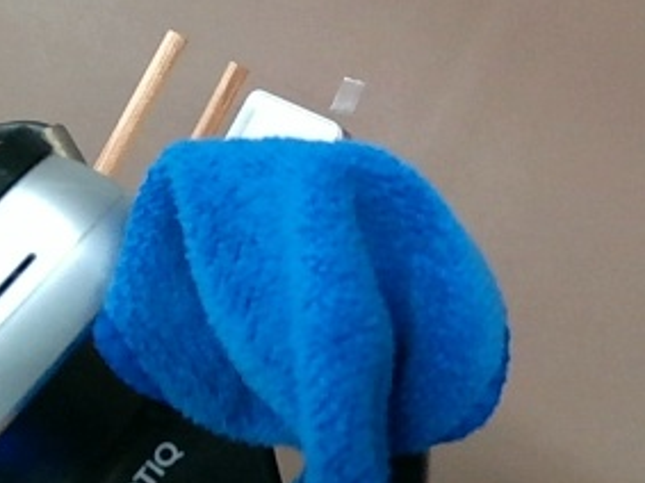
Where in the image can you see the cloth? 313,317
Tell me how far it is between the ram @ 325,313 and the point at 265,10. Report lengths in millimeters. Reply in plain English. I don't see the ram anywhere in the frame.
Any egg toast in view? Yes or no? no
